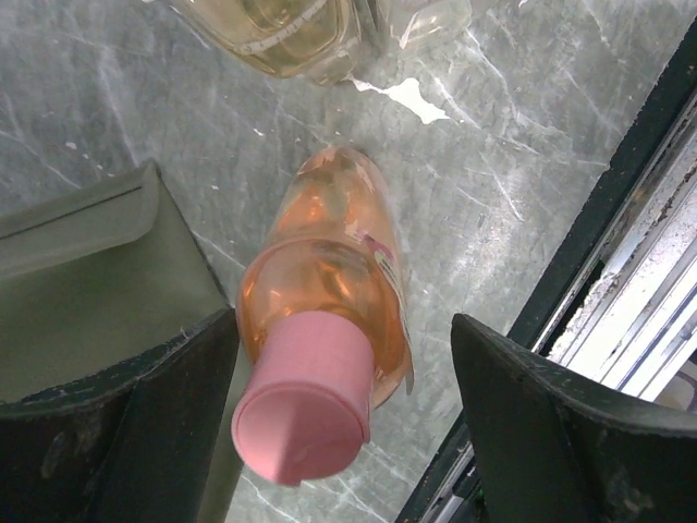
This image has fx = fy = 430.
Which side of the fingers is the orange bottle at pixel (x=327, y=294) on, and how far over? Close to 7 millimeters left.
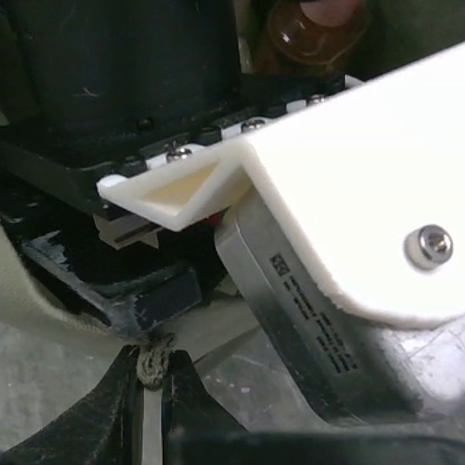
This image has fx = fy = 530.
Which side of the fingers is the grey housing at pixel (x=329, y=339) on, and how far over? Close to 28 millimeters right.
